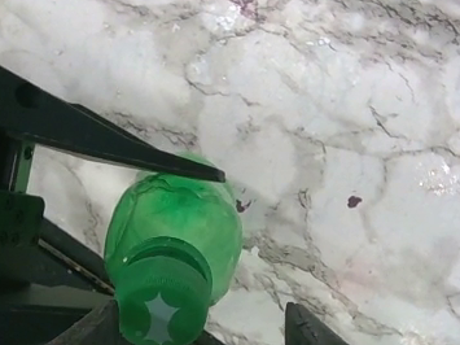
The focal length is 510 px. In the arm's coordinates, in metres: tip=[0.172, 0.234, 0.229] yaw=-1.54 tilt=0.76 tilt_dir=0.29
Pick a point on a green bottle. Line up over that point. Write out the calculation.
Green bottle: at (174, 235)
Going straight down, the gripper lands at: (206, 309)
Gap right in the picture ~ -0.019 m
Gap up in the picture ~ 0.019 m
Picture right, in the arm's axes = (cos(yaw), sin(yaw)) = (cos(-1.54), sin(-1.54)) = (0.031, -1.000)
Picture up, in the arm's axes = (-sin(yaw), cos(yaw)) = (1.000, 0.031)
Move = gap right * picture right + gap up * picture up = -0.019 * (0.031, -1.000) + 0.019 * (1.000, 0.031) = (0.018, 0.020) m
Target = tip + move = (0.172, 0.234) + (0.018, 0.020) = (0.190, 0.254) m
Length of the move = sqrt(0.018**2 + 0.020**2) = 0.027 m
Lined up already (within 0.02 m)? 0.027 >= 0.02, so no
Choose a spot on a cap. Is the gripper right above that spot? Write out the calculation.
Cap: at (162, 296)
Going straight down, the gripper lands at: (206, 309)
Gap right in the picture ~ -0.012 m
Gap up in the picture ~ 0.005 m
Picture right, in the arm's axes = (cos(yaw), sin(yaw)) = (cos(-1.54), sin(-1.54)) = (0.031, -1.000)
Picture up, in the arm's axes = (-sin(yaw), cos(yaw)) = (1.000, 0.031)
Move = gap right * picture right + gap up * picture up = -0.012 * (0.031, -1.000) + 0.005 * (1.000, 0.031) = (0.005, 0.012) m
Target = tip + move = (0.172, 0.234) + (0.005, 0.012) = (0.177, 0.246) m
Length of the move = sqrt(0.005**2 + 0.012**2) = 0.013 m
Lined up (within 0.02 m)? 0.013 < 0.02, so yes
